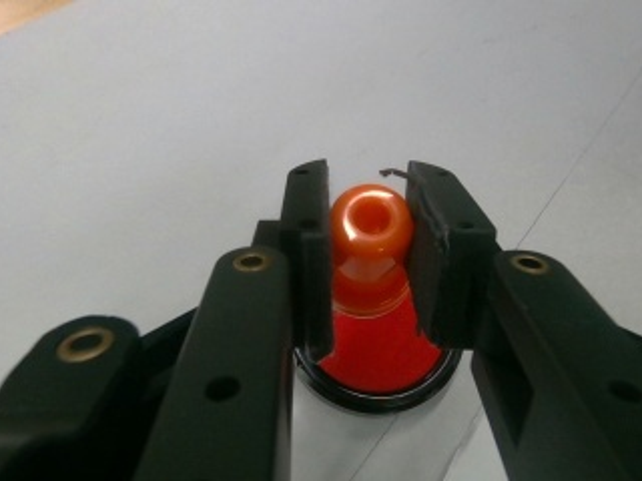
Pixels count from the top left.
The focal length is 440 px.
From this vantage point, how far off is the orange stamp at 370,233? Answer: 0.102 m
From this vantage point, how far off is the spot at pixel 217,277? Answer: 0.072 m
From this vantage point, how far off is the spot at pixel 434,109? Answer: 0.236 m
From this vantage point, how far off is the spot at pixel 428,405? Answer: 0.157 m
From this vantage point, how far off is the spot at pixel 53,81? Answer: 0.237 m
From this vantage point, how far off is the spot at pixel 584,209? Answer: 0.205 m
